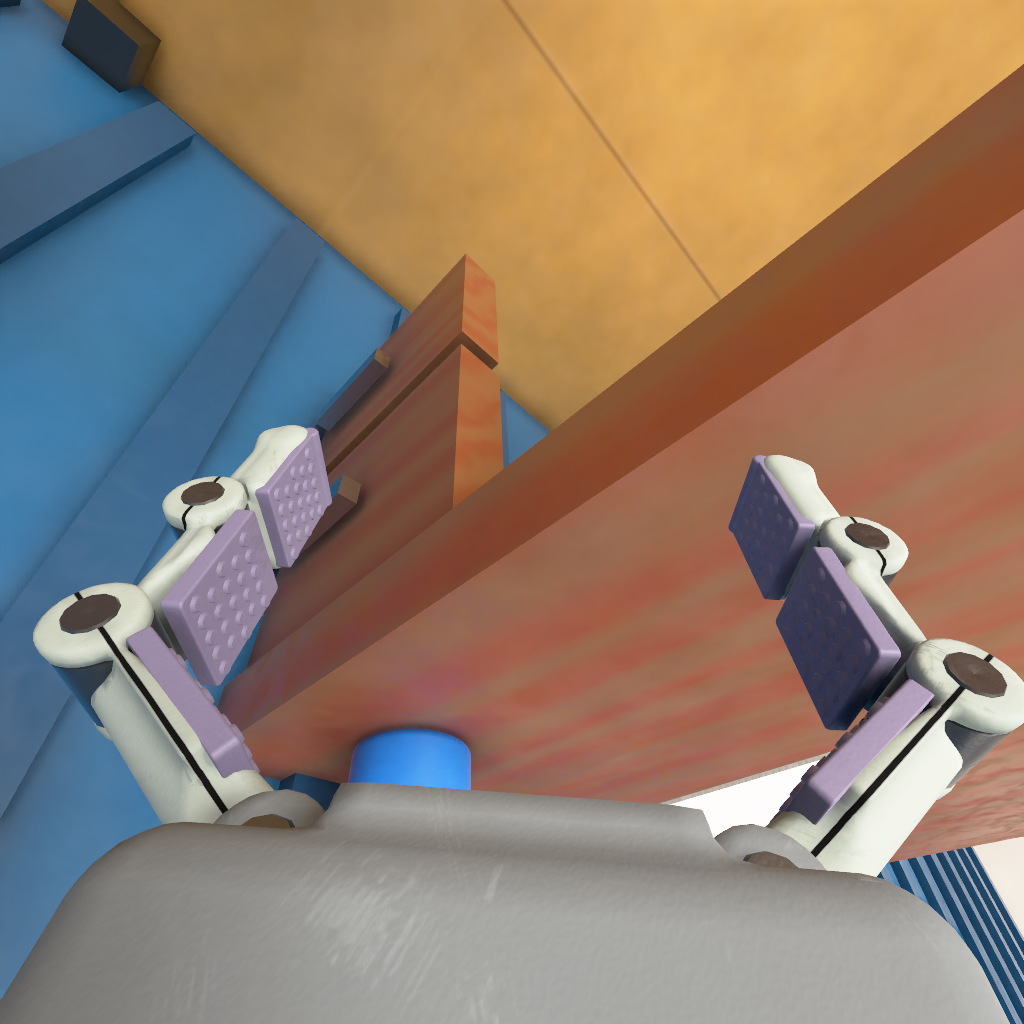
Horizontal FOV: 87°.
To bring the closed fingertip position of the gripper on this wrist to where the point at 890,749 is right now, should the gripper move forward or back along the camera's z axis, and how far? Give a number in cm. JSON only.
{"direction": "back", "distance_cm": 6.9}

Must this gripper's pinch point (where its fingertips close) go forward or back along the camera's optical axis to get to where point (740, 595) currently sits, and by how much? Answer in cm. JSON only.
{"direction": "forward", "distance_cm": 9.3}

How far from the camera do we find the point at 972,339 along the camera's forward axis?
15.0 centimetres

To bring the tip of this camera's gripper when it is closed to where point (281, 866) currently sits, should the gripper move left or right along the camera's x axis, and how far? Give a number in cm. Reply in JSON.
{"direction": "left", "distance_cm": 2.4}

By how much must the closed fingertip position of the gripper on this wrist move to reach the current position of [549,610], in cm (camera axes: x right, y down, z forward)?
(1.1, 5.2, 9.6)

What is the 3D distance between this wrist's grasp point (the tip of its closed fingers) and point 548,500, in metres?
0.066

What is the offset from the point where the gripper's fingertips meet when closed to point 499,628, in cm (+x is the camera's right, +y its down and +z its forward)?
(-1.1, 6.2, 10.4)

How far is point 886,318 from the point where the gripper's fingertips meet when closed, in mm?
104

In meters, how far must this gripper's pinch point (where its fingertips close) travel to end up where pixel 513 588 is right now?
0.093

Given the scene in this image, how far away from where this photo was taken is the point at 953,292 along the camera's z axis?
140 mm

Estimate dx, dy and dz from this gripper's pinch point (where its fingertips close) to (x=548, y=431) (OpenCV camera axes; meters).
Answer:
(0.068, -0.151, 0.937)

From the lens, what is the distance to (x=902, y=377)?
0.517ft

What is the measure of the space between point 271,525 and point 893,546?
0.126m

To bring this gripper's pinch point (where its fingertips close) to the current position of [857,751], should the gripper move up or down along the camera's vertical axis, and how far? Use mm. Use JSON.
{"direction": "down", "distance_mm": 40}

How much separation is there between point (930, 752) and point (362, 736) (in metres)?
0.303

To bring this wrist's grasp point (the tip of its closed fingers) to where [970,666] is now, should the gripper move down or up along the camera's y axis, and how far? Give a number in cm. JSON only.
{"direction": "down", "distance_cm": 3.2}

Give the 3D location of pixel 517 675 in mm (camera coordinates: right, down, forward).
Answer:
(3, 83, 275)

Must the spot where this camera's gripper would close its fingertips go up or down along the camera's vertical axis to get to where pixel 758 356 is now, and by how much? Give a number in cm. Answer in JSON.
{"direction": "up", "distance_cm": 3.8}

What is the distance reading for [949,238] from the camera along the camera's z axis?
0.448 ft

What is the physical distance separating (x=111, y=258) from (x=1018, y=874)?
10.294 ft
